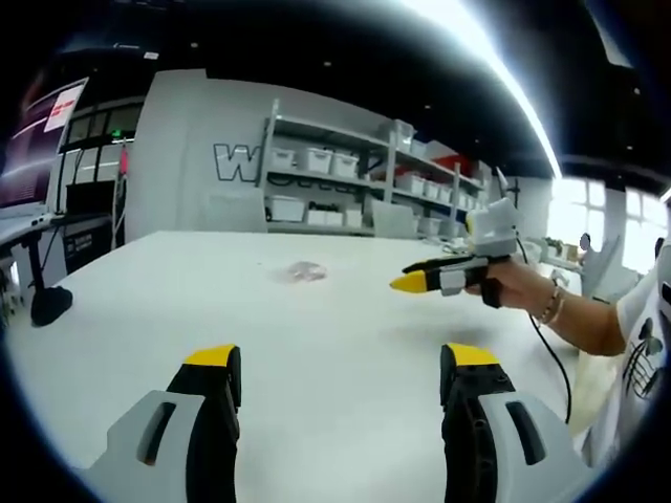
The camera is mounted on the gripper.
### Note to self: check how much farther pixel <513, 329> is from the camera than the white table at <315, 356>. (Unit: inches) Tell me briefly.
About 2.7 in further away.

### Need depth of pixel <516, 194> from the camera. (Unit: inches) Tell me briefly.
71.8 in or so.

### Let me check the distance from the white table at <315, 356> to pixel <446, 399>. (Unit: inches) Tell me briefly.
Roughly 6.4 in.

